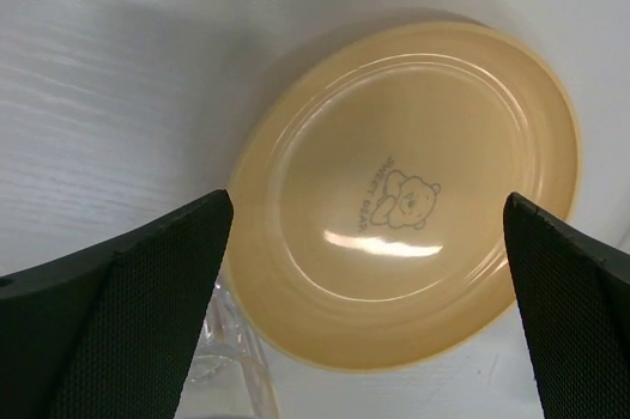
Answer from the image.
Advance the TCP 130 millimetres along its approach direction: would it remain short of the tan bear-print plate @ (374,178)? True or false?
false
